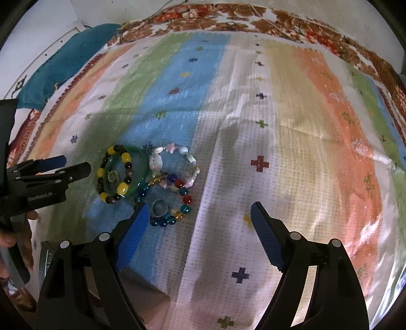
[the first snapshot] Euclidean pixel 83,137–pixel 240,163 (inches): 10.9
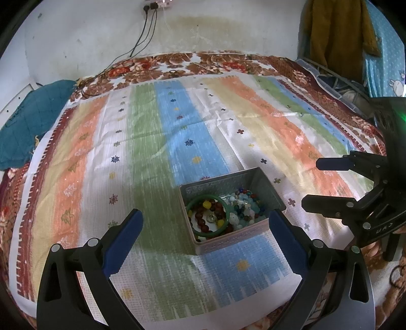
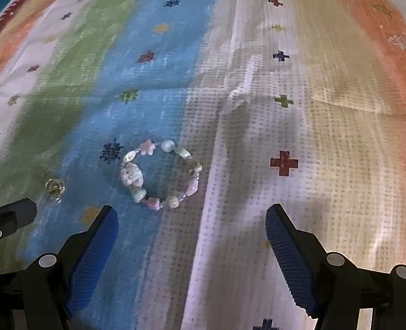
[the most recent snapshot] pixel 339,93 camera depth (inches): 7.7
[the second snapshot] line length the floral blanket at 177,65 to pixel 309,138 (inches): 30.1
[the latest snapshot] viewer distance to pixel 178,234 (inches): 6.6
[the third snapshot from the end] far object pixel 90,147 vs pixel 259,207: pixel 90,147
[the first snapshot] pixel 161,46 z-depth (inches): 13.5
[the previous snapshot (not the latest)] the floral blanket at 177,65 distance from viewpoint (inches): 29.0
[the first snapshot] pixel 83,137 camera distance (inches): 8.9
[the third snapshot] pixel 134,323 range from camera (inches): 5.7
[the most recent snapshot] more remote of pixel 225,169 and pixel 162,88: pixel 162,88
